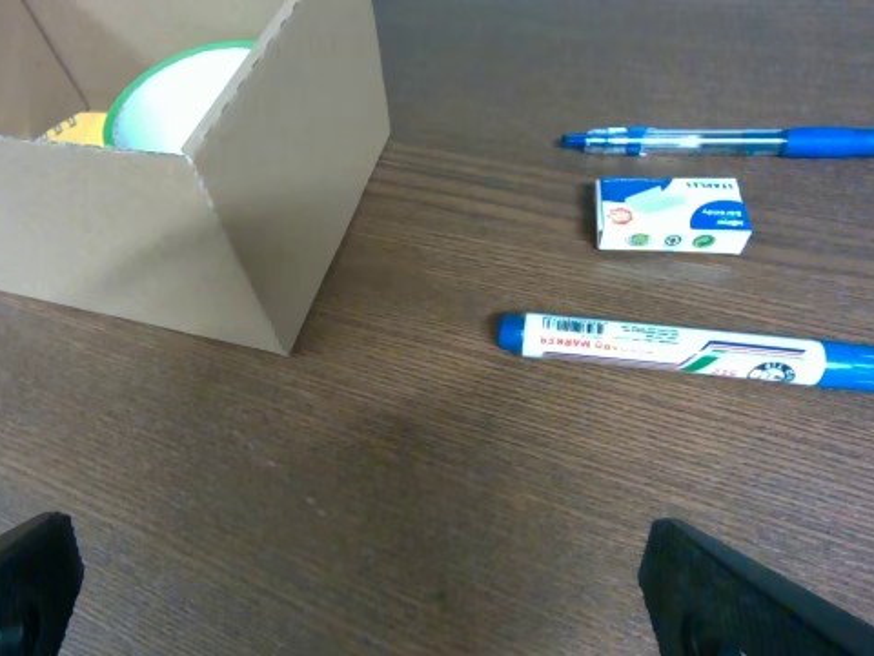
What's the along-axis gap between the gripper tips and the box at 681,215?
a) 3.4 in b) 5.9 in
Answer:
b
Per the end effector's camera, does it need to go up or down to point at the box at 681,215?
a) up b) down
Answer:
a
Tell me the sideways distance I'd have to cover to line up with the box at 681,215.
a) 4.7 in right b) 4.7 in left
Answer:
a
